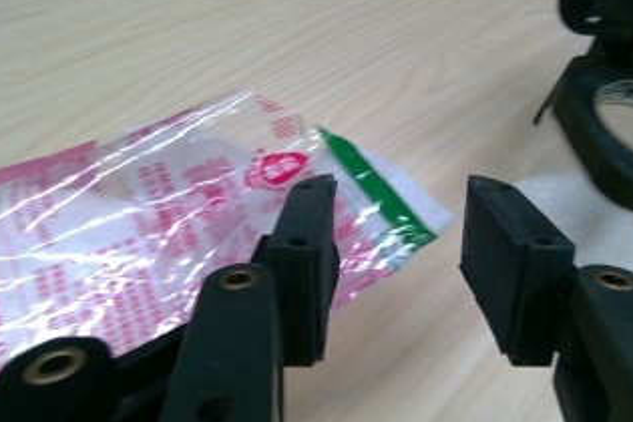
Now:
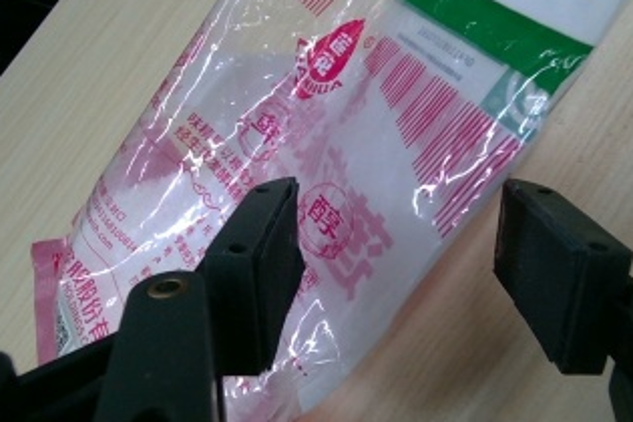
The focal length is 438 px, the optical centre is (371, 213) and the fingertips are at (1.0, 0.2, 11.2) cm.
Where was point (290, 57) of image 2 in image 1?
[248, 155]
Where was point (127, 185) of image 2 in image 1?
[67, 190]
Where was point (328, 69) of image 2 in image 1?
[275, 176]
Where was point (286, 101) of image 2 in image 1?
[237, 184]
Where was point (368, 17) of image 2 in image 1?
[311, 156]
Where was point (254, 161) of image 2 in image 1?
[195, 215]
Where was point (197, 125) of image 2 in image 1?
[160, 171]
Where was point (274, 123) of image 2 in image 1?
[222, 195]
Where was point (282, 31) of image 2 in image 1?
[251, 135]
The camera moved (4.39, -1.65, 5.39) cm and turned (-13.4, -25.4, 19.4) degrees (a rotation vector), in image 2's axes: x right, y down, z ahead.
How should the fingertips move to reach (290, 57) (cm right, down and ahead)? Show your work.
In image 1: (248, 155)
Lens distortion: small
Corrected for the turn = (248, 155) rotated by (13.4, 25.4, -19.4) degrees = (411, 63)
Parallax in x = 411 - 290 = 121 px
Pixels from centre = 411 - 371 = 40 px
Depth = (focal length × move right - pixels from centre × move ahead) / parallax = (438 × 4.39 - 40 × 5.39) / 121 = (1922.82 - 215.6) / 121 = 1707.22 / 121 = 14.1 cm
Right of the camera = (x - centre x) × depth / focal length = (290 - 371) × 14.1 / 438 = -2.6 cm
Down from the camera = (y - centre y) × depth / focal length = (57 - 213) × 14.1 / 438 = -5.0 cm
From the fingertips = (right, down, depth) - fingertips = (-2.6, -5.0, 14.1) - (1.0, 0.2, 11.2) = (-3.6, -5.2, 2.9) cm
Would the fingertips close on that exact spot? no
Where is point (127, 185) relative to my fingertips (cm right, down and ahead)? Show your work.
In image 1: (67, 190)
Lens distortion: small
Corrected for the turn = (67, 190) rotated by (13.4, 25.4, -19.4) degrees = (286, 156)
Parallax in x = 286 - 127 = 159 px
Pixels from centre = 286 - 371 = -85 px
Depth = (focal length × move right - pixels from centre × move ahead) / parallax = (438 × 4.39 - (-85) × 5.39) / 159 = (1922.82 - (-458.15)) / 159 = 2380.97 / 159 = 15.0 cm
Right of the camera = (x - centre x) × depth / focal length = (127 - 371) × 15.0 / 438 = -8.4 cm
Down from the camera = (y - centre y) × depth / focal length = (185 - 213) × 15.0 / 438 = -1.0 cm
From the fingertips = (right, down, depth) - fingertips = (-8.4, -1.0, 15.0) - (1.0, 0.2, 11.2) = (-9.4, -1.2, 3.8) cm
Would the fingertips close on that exact spot? no
